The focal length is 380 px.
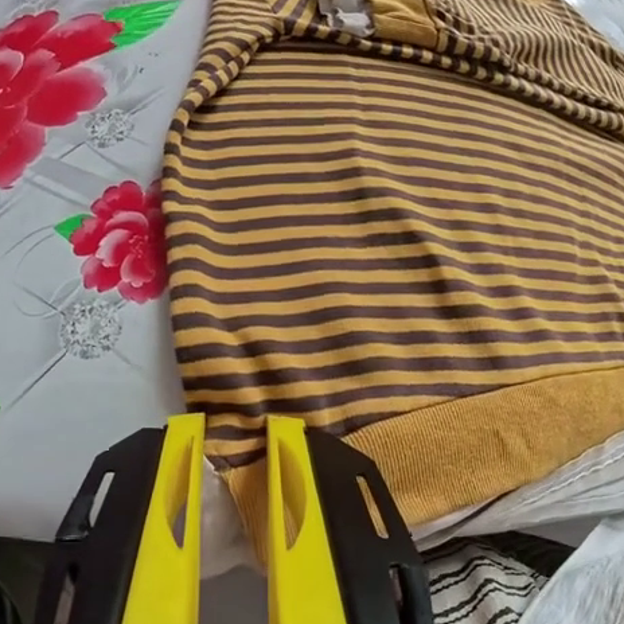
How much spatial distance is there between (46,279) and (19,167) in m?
0.084

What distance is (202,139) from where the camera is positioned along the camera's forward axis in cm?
20.0

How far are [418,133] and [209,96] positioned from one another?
0.407ft

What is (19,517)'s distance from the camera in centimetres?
13.4

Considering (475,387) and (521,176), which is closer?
(475,387)

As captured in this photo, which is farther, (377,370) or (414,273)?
(414,273)

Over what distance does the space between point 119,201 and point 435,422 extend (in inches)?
7.63

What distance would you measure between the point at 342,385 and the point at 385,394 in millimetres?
20

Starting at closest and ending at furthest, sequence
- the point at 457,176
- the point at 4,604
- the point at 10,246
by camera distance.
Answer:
the point at 10,246 < the point at 457,176 < the point at 4,604

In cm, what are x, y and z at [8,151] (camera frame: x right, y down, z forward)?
(-17.7, -11.5, 18.1)

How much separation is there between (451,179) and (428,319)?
96mm

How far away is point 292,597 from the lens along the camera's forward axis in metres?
0.056

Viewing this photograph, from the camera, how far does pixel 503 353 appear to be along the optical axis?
187mm

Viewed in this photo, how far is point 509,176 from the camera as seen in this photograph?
236mm

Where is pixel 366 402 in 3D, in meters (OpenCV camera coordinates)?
(0.025, 0.039, 0.166)

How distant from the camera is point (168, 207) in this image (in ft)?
0.581

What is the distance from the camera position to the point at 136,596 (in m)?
0.050

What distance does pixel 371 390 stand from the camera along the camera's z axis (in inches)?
6.63

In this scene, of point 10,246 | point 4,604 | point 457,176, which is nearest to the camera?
point 10,246

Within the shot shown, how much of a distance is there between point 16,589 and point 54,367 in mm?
662

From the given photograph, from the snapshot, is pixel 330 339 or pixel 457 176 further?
pixel 457 176

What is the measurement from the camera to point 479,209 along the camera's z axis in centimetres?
22.2

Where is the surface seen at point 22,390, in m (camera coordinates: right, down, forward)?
(-0.139, 0.030, 0.145)
